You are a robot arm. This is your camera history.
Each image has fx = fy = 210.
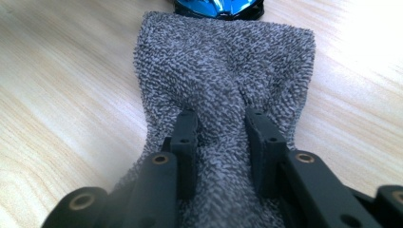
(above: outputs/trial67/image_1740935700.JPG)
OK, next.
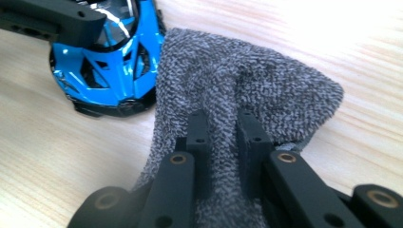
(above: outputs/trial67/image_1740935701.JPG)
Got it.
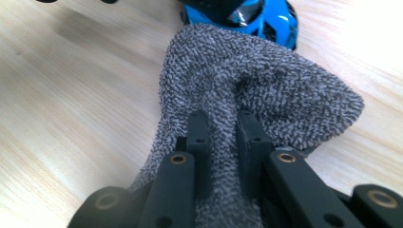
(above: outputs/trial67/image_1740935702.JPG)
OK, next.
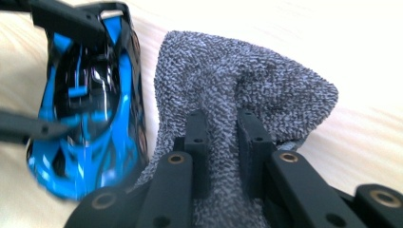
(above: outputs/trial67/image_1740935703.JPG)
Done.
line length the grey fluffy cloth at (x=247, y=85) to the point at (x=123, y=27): 12 centimetres
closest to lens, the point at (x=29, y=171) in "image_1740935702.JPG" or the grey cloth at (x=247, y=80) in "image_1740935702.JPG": the grey cloth at (x=247, y=80) in "image_1740935702.JPG"
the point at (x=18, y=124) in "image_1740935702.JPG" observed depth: 13 centimetres
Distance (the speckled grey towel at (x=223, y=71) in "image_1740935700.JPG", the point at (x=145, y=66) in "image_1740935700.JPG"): 4 centimetres
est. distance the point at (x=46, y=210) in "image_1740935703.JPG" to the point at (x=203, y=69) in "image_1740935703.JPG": 13 centimetres
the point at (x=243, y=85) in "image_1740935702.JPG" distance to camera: 9 centimetres
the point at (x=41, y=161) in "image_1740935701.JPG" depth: 11 centimetres
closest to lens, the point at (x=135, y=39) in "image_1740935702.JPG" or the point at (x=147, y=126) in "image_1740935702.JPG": the point at (x=147, y=126) in "image_1740935702.JPG"
